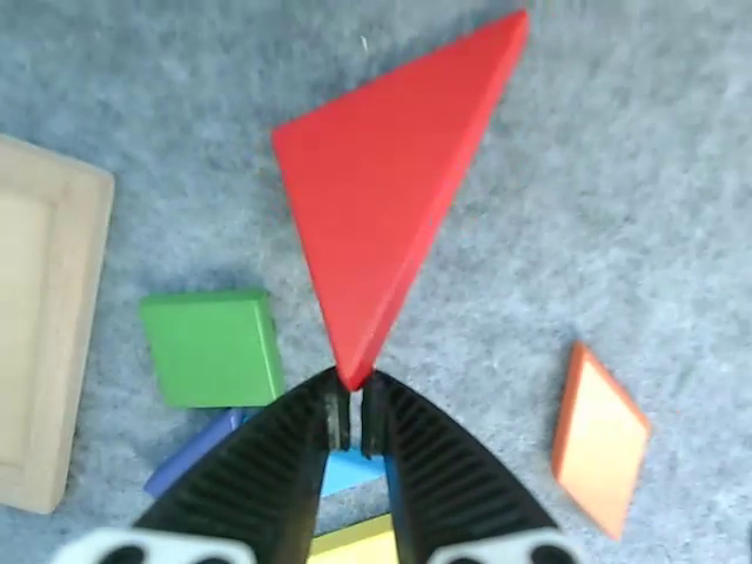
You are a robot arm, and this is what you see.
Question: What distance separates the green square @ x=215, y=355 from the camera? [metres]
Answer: Depth: 0.155 metres.

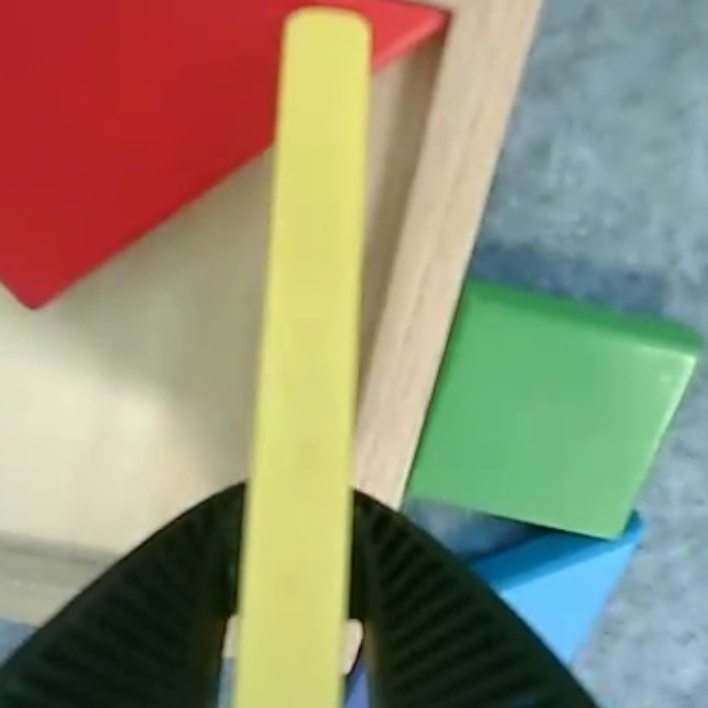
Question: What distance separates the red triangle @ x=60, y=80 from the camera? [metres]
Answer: Depth: 0.104 metres.

